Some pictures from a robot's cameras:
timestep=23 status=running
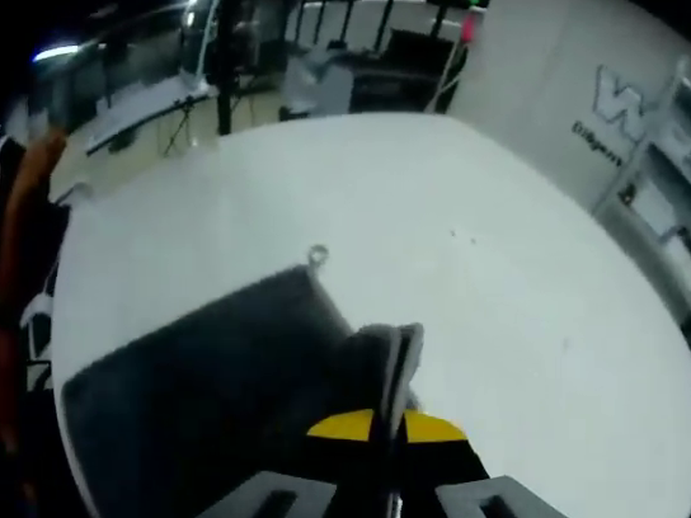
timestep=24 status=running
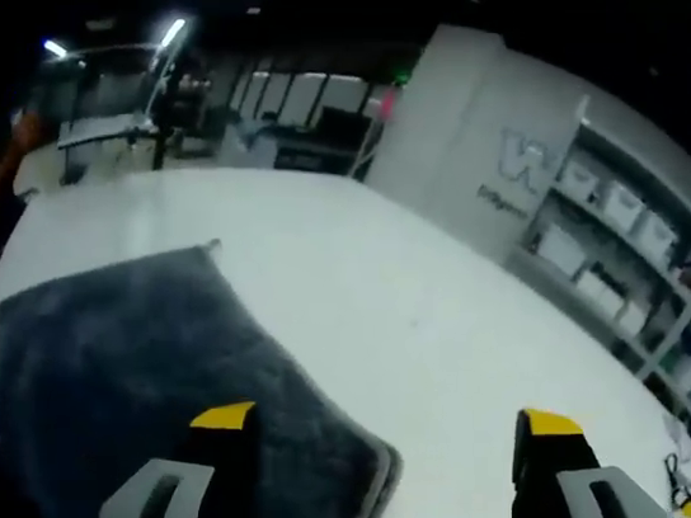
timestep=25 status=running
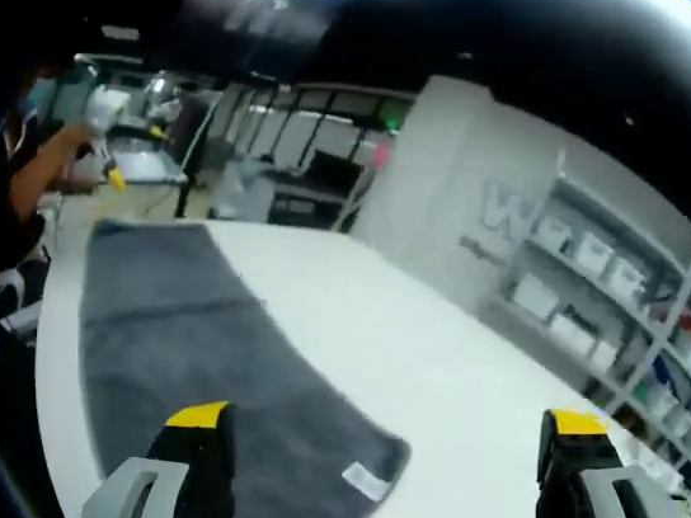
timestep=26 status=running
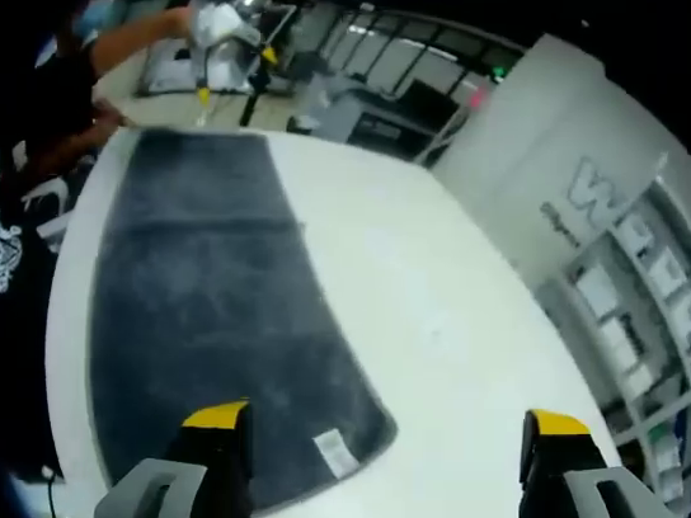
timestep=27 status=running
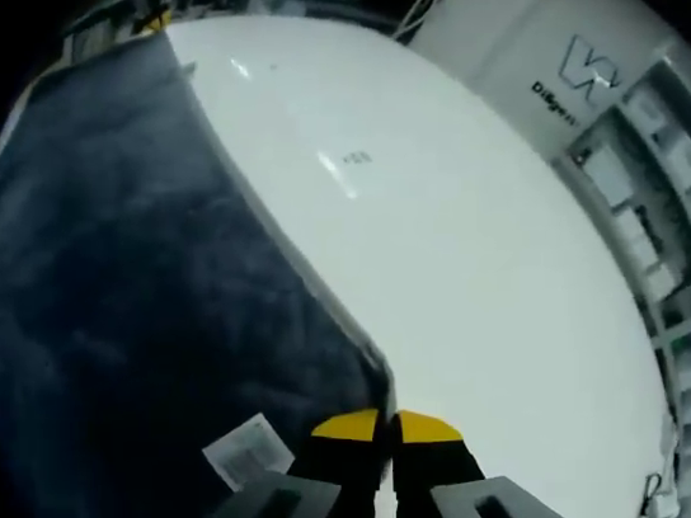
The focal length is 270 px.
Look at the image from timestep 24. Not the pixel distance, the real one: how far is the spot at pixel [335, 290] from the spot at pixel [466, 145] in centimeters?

245.1

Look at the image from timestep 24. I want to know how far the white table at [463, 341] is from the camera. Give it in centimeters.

35.2

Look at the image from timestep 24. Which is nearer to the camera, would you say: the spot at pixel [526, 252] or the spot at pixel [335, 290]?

spot at pixel [335, 290]

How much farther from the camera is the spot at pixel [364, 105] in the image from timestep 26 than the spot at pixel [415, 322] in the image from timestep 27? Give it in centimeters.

182.8

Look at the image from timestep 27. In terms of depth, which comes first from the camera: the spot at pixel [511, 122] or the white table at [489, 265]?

white table at [489, 265]

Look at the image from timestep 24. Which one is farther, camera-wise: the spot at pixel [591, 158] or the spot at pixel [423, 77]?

spot at pixel [423, 77]

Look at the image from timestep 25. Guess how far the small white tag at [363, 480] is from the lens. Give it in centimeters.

22.9

